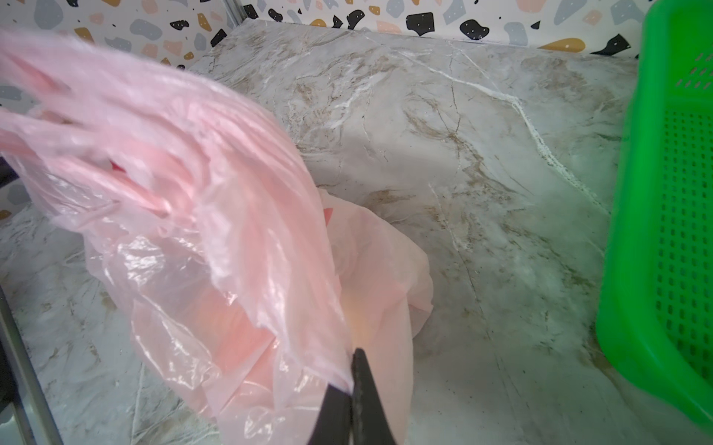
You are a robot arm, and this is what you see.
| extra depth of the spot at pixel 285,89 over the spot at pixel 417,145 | 13.3 cm. |
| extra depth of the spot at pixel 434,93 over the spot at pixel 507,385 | 18.0 cm. |
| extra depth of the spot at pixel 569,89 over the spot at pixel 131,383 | 6.1 cm. |
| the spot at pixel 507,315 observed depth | 22.0 cm. |
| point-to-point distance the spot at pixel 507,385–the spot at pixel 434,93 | 35.2 cm. |
